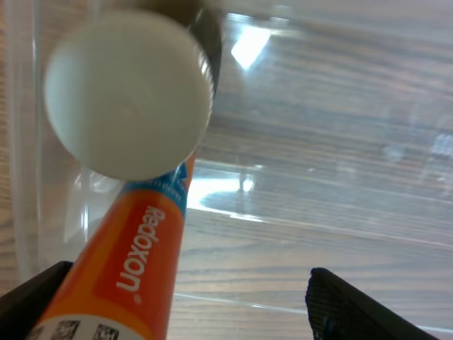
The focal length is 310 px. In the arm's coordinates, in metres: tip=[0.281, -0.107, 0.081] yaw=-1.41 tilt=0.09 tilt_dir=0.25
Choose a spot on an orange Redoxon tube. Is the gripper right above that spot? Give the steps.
Orange Redoxon tube: pixel (109, 305)
Spot straight below the gripper: (192, 172)
Offset right in the image: about -0.017 m
Offset up in the image: about 0.014 m (as if seen from straight overhead; perspective puts the point's pixel below the landing spot)
Image right, in the arm's axes = (cos(yaw), sin(yaw)) = (cos(-1.41), sin(-1.41)) = (0.160, -0.987)
Image up, in the arm's axes = (-sin(yaw), cos(yaw)) = (0.987, 0.160)
Move = offset right * image right + offset up * image up = -0.017 * (0.160, -0.987) + 0.014 * (0.987, 0.160) = (0.011, 0.019) m
Goal = tip + move = (0.281, -0.107) + (0.011, 0.019) = (0.292, -0.088) m
Length of the move = sqrt(0.011^2 + 0.019^2) = 0.022 m
Lined up (within 0.02 m)? 0.022 >= 0.02, so no
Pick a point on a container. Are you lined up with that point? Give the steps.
Container: pixel (343, 185)
Spot straight below the gripper: (192, 172)
Offset right in the image: about 0.090 m
Offset up in the image: about -0.007 m
Image right, in the arm's axes = (cos(yaw), sin(yaw)) = (cos(-1.41), sin(-1.41)) = (0.160, -0.987)
Image up, in the arm's axes = (-sin(yaw), cos(yaw)) = (0.987, 0.160)
Move = offset right * image right + offset up * image up = 0.090 * (0.160, -0.987) + (-0.007) * (0.987, 0.160) = (0.007, -0.090) m
Goal = tip + move = (0.281, -0.107) + (0.007, -0.090) = (0.288, -0.197) m
Length of the move = sqrt(0.007^2 + (-0.090)^2) = 0.090 m
Lined up (within 0.02 m)? 0.090 >= 0.02, so no
